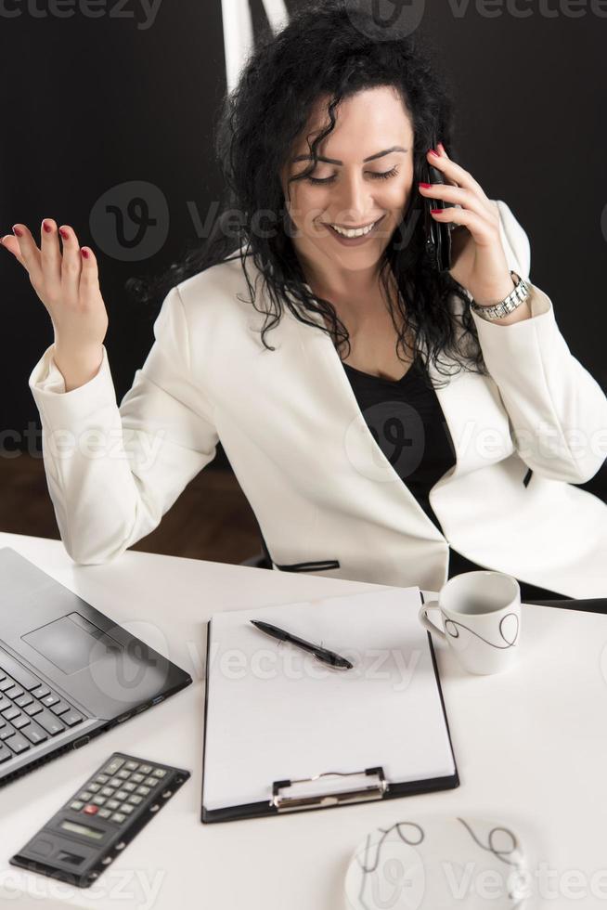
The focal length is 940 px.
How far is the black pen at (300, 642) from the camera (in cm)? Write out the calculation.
Opposite edges: (249, 620), (350, 669)
True size across the view ~ 12.0 cm
Size in the image = sqrt((350 - 249)**2 + (669 - 620)**2) = 112 px
Depth = focal length * true size / size in the image = 940 * 12.0 / 112 = 100.7 cm
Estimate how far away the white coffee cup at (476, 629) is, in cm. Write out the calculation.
Opposite edges: (478, 571), (478, 676)
True size across the view ~ 10.6 cm
Size in the image = 676 - 571 = 105 px
Depth = focal length * true size / size in the image = 940 * 10.6 / 105 = 94.9 cm
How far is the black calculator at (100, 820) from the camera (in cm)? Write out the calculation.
Opposite edges: (10, 863), (188, 771)
True size across the view ~ 17.7 cm
Size in the image = sqrt((188 - 10)**2 + (863 - 771)**2) = 200 px
Depth = focal length * true size / size in the image = 940 * 17.7 / 200 = 83.2 cm
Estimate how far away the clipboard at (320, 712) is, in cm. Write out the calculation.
Opposite edges: (205, 709), (446, 709)
True size across the view ~ 23.6 cm
Size in the image = 446 - 205 = 241 px
Depth = focal length * true size / size in the image = 940 * 23.6 / 241 = 92.0 cm
